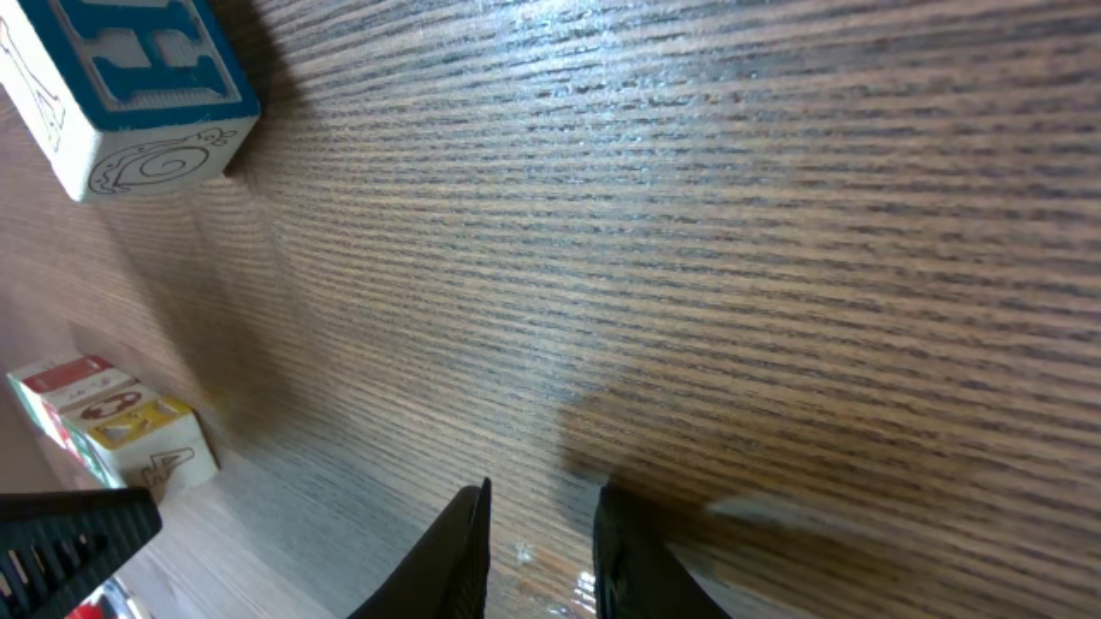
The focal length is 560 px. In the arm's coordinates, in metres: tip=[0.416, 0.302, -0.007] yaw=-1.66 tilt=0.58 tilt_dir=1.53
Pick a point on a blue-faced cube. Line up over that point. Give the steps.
Blue-faced cube: pixel (131, 95)
Where the gripper would land: (568, 485)
Error right in the image ≈ -0.076 m
Error up in the image ≈ 0.063 m
Image right, in the arm's axes = (cos(yaw), sin(yaw)) = (cos(-1.66), sin(-1.66)) = (-0.089, -0.996)
Image up, in the arm's axes = (-sin(yaw), cos(yaw)) = (0.996, -0.089)
Move = error right × image right + error up × image up = -0.076 × (-0.089, -0.996) + 0.063 × (0.996, -0.089) = (0.070, 0.070) m
New position = tip + move = (0.416, 0.302) + (0.070, 0.070) = (0.486, 0.372) m
Length of the move = √(0.070² + 0.070²) = 0.099 m
Lined up before the move (within 0.02 m)? 0.099 ≥ 0.02, so no
